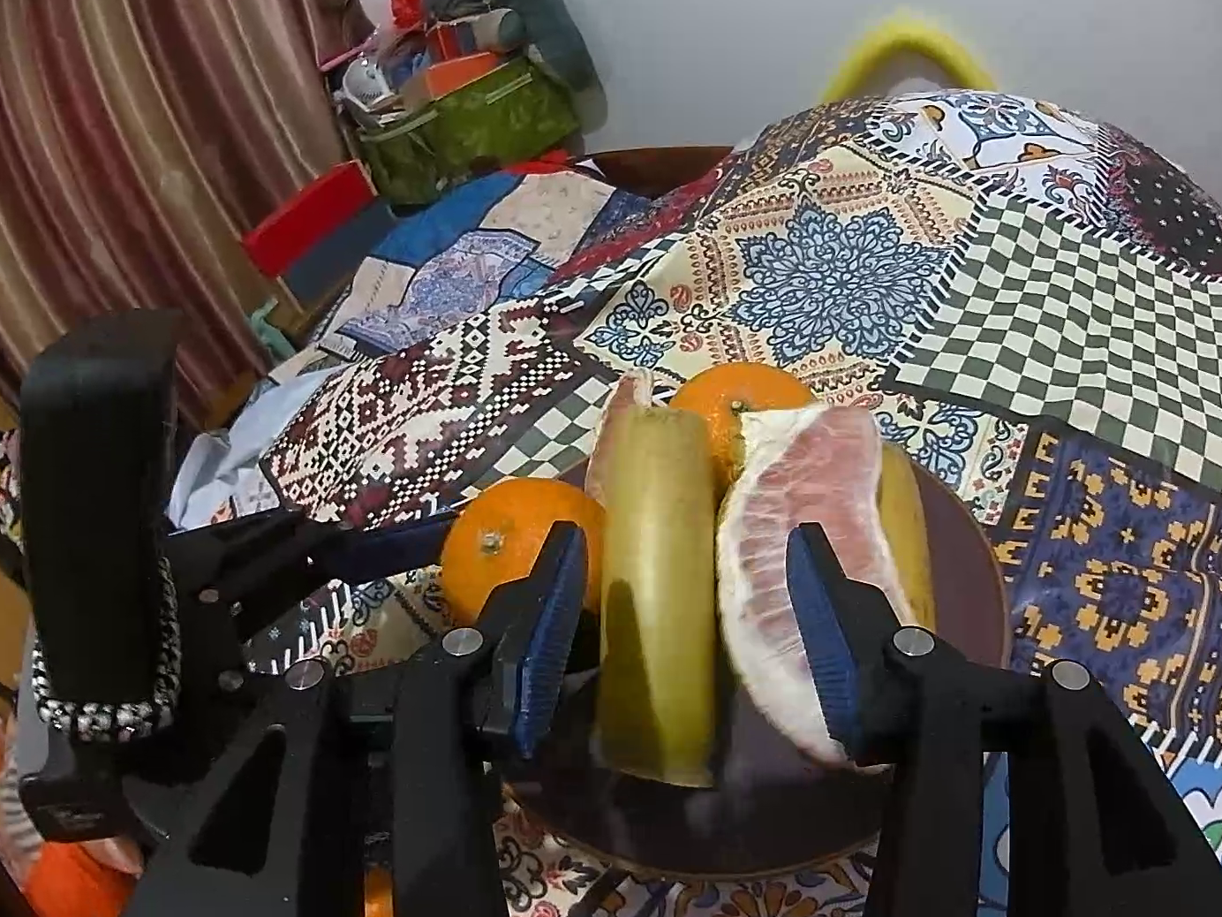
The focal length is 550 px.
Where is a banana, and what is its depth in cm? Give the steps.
Location: (656, 579)
Edge pixels: (602, 594), (714, 598)
Size in the image = √((714 − 602)² + (598 − 594)²) = 112 px
Real size ≈ 3.1 cm
Depth = focal length × real size / size in the image = 550 × 3.1 / 112 = 15.2 cm
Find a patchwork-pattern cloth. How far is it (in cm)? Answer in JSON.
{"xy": [1039, 308], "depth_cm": 25.1}
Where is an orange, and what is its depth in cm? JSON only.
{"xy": [494, 540], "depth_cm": 16.1}
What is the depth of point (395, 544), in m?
0.17
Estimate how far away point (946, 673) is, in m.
0.07
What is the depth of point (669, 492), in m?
0.16
